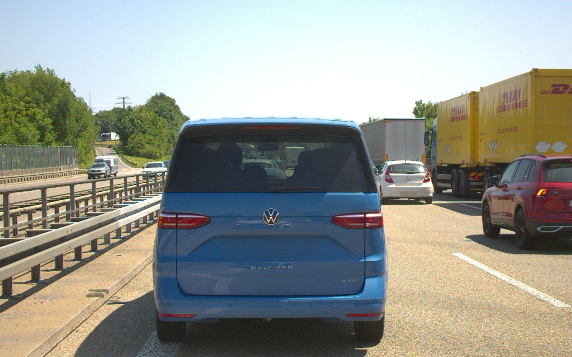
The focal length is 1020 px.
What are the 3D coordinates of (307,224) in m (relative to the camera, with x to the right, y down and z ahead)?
(0.18, 0.37, 7.70)

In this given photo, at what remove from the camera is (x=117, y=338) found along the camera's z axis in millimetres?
8812

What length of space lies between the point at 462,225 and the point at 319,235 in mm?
16514

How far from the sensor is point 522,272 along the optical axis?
14122 millimetres

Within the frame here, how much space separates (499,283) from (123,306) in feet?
15.8

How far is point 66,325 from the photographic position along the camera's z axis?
29.4 ft

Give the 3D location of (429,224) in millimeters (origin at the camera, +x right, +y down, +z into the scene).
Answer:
(3378, 1158, 23798)

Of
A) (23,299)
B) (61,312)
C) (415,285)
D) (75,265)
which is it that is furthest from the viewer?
(75,265)

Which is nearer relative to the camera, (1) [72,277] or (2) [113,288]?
(2) [113,288]

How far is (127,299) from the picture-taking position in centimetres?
1132

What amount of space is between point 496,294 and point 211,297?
4956 mm

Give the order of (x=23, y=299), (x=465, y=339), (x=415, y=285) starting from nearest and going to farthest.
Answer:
(x=465, y=339) < (x=23, y=299) < (x=415, y=285)

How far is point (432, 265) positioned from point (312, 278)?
7301 mm

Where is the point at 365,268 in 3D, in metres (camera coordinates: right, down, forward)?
(0.62, 0.71, 7.77)

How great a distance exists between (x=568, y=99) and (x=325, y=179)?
21.9 m

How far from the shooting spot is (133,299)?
11.2m

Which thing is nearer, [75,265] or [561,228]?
[75,265]

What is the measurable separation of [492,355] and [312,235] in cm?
177

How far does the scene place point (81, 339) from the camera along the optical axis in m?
8.68

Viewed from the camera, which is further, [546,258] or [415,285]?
[546,258]

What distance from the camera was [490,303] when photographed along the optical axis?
11.0m

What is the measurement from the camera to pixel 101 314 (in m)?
10.1

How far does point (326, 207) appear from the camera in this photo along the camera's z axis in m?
7.75
